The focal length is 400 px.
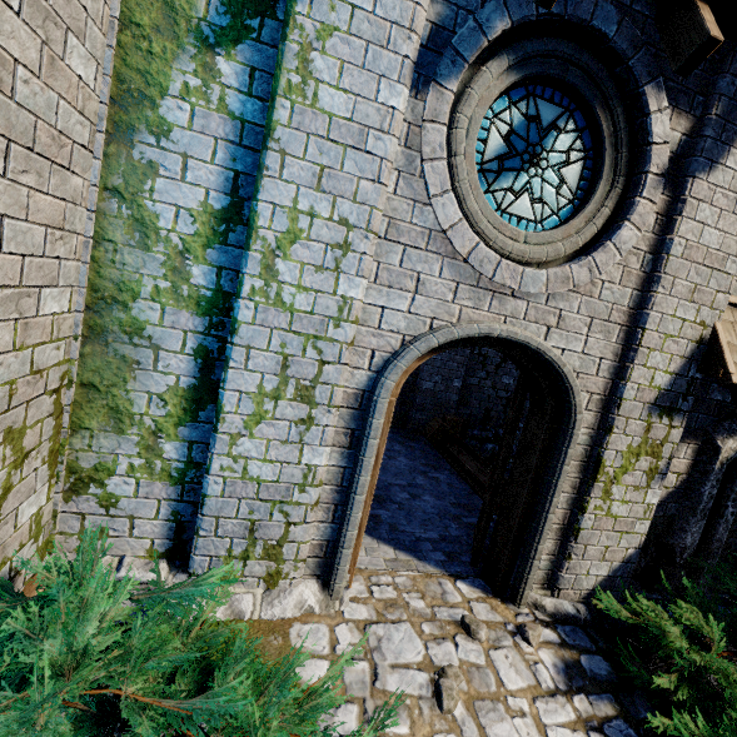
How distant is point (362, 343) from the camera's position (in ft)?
11.6

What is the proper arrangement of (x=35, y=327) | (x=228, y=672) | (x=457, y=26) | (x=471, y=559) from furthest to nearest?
(x=471, y=559), (x=457, y=26), (x=35, y=327), (x=228, y=672)

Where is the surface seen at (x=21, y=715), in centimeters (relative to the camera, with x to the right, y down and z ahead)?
(-133, 134, 160)

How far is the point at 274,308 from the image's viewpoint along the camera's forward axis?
3210 millimetres

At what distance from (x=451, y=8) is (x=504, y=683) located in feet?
18.4

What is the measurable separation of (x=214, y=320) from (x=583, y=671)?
15.3 ft

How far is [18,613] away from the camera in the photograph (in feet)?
6.60

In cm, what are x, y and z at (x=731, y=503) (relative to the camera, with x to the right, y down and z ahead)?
(449, 167, 481)

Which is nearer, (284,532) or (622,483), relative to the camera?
(284,532)

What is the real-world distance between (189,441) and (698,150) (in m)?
5.41

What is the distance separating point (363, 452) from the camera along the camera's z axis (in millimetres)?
3617

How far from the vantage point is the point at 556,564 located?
4.48m

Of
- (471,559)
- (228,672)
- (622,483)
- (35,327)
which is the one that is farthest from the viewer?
(471,559)

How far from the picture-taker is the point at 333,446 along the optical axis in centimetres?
366

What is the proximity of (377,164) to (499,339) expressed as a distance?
1929mm

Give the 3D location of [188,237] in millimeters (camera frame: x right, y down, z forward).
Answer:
(-1403, -1029, 3178)

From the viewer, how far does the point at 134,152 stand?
9.82 feet

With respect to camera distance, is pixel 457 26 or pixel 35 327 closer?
pixel 35 327

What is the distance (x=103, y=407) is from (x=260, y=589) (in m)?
2.09

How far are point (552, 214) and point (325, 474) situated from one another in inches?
132

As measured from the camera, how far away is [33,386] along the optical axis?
2.74 metres

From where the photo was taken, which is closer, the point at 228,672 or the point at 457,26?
the point at 228,672

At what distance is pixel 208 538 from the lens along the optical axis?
349cm
